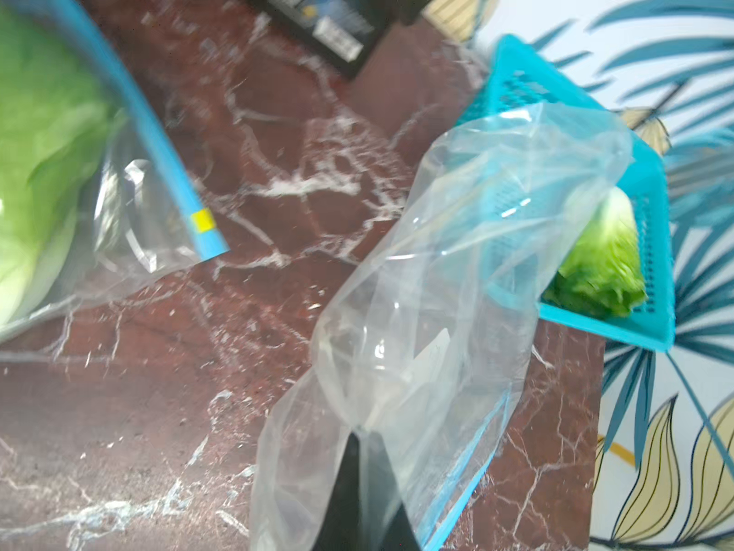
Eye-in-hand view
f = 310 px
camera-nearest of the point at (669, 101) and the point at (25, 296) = point at (25, 296)
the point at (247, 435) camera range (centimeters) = 26.3
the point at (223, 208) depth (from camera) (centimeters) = 27.2
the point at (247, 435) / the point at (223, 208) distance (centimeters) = 18.4
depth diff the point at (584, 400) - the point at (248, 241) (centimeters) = 20.3
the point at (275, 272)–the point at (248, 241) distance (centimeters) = 3.5
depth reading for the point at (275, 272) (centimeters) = 28.7
